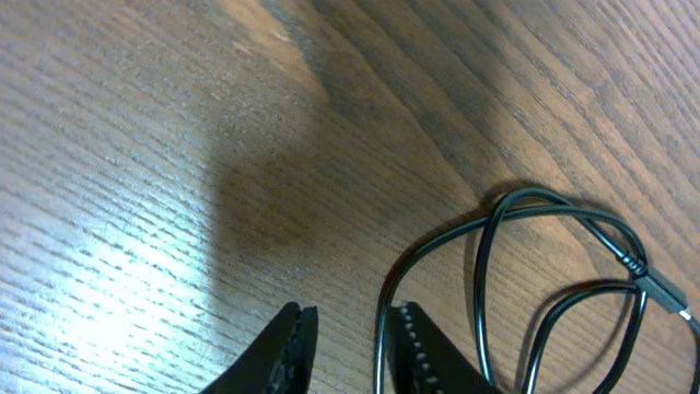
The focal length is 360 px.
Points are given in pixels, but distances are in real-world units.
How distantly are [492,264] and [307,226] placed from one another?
0.08 m

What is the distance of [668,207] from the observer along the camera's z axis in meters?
0.17

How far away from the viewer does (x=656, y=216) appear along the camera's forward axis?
16.7 centimetres

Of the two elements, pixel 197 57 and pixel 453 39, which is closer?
pixel 197 57

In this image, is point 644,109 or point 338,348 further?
point 644,109

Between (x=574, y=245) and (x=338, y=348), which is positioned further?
(x=574, y=245)

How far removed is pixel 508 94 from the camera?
138 millimetres

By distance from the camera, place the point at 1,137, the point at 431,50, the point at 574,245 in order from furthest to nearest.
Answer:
the point at 574,245
the point at 431,50
the point at 1,137

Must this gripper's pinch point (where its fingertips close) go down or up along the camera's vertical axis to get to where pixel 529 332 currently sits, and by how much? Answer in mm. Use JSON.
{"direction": "down", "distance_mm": 25}

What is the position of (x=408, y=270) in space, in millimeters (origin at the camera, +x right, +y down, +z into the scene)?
(21, 27, 133)

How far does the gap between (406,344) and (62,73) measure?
11.8cm

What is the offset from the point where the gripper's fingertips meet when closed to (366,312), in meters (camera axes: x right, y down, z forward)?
(0.006, 0.009, 0.037)

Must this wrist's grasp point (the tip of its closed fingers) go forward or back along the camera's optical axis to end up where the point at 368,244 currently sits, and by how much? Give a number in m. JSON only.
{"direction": "forward", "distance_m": 0.034}

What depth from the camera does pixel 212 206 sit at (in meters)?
0.11

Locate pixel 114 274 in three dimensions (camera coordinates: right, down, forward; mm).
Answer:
(-74, 24, 108)

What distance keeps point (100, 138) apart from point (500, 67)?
13.9cm

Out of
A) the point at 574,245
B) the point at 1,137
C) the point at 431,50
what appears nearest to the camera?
the point at 1,137

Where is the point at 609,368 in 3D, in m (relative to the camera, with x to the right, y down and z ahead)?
(0.124, 0.082, 0.170)

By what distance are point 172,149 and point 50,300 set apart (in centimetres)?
5.7

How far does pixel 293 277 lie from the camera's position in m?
0.12

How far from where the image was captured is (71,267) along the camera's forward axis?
4.15 inches

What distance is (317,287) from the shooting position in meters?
0.13

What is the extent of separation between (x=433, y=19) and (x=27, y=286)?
0.15 metres

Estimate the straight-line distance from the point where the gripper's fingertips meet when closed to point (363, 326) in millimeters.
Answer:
41

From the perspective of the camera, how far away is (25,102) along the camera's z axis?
98 millimetres

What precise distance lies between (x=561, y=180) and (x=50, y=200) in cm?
18.3

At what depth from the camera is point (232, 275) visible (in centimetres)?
11.8
